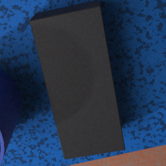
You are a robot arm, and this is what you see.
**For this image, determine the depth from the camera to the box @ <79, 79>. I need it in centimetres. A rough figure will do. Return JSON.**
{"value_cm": 28}

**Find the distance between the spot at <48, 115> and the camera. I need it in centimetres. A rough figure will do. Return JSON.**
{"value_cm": 34}

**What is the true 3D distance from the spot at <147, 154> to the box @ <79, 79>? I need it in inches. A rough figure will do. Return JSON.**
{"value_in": 6}

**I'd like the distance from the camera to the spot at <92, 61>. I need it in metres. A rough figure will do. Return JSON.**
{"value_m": 0.27}

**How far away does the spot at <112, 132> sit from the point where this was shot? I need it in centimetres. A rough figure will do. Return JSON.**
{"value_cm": 30}

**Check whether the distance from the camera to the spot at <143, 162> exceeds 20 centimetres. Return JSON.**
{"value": true}

